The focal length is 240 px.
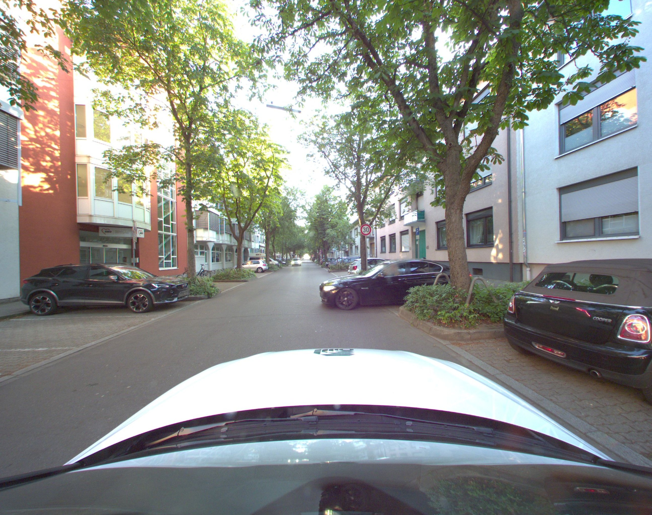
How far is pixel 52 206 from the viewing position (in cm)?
1063

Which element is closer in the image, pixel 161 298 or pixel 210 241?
pixel 161 298

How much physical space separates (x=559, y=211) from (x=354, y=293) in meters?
8.12

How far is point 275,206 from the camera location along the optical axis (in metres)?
19.7

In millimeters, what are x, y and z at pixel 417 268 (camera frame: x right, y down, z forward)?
(2643, 364, 7392)

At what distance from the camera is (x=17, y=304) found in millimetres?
8716

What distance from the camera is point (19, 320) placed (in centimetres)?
675

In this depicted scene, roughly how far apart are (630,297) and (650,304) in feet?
0.49

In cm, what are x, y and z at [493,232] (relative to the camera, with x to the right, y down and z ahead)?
(780, -110, 1167)

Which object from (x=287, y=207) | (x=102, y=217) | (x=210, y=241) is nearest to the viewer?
(x=102, y=217)

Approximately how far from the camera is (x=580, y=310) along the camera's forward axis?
2.72 m

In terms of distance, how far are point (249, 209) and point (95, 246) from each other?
9291 mm

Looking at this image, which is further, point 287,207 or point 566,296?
point 287,207

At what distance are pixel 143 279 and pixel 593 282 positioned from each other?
1054 centimetres

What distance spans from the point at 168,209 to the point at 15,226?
1185 centimetres

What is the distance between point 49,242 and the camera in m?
10.5

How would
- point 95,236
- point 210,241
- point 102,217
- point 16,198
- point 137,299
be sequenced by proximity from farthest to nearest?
point 210,241
point 95,236
point 102,217
point 16,198
point 137,299

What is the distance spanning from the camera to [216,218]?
1023 inches

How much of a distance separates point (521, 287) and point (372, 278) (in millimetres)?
4005

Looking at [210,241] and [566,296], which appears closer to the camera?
[566,296]

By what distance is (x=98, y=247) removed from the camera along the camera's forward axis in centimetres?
1350

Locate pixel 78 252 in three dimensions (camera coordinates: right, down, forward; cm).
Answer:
(-1211, -19, 1170)

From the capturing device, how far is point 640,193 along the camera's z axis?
21.6 ft
